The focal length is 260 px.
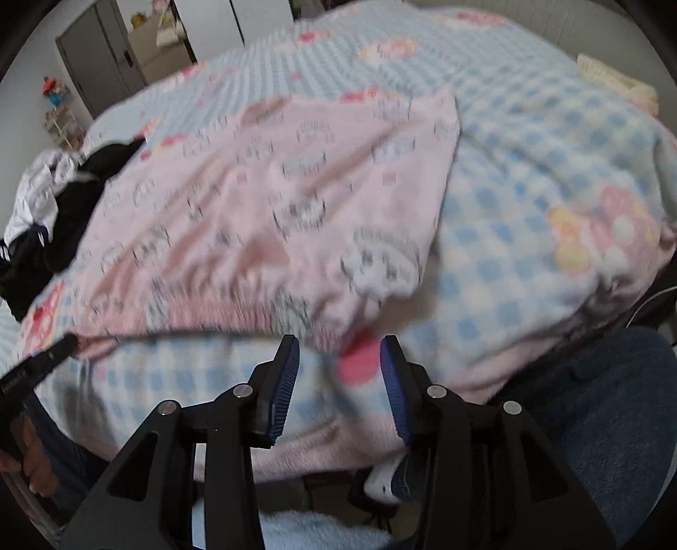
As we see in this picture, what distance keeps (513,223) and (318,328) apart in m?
0.146

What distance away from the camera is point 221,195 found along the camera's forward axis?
0.218 metres

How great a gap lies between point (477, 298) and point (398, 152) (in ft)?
0.454

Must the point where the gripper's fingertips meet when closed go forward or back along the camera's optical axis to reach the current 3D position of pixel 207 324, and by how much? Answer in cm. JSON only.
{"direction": "forward", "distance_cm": 2.7}

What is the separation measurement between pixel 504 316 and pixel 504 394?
55mm

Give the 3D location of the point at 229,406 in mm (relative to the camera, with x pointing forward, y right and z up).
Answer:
(69, -32, -38)

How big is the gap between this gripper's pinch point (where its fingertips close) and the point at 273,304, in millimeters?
50

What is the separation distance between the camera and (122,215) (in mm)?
252

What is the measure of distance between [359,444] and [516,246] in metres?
0.155

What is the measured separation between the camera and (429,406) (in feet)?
0.236

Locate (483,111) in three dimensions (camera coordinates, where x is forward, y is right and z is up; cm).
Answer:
(18.9, 15.3, 17.3)

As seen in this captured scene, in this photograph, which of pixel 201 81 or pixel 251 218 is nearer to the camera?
pixel 251 218

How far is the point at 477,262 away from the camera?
141 millimetres

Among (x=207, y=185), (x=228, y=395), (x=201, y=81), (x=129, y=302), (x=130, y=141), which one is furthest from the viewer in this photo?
(x=201, y=81)

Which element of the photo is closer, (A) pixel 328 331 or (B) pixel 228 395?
(B) pixel 228 395

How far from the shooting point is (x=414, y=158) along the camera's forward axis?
0.188 meters

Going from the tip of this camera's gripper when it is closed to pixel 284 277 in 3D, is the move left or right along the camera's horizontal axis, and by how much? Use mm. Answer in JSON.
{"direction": "left", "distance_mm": 31}

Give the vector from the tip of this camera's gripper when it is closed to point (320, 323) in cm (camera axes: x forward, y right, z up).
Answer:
(1.1, -0.8, 1.4)

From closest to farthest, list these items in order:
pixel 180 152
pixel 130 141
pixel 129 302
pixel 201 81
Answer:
pixel 129 302, pixel 180 152, pixel 130 141, pixel 201 81

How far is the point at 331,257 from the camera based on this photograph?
159 millimetres

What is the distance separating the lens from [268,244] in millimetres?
178

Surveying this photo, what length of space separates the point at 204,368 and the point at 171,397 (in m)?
0.036

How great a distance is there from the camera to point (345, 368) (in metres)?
0.135

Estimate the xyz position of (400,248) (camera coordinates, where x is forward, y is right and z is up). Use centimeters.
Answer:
(14.8, 4.0, 1.9)

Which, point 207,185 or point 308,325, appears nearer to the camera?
point 308,325

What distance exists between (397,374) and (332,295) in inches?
2.58

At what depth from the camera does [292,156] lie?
22.9 cm
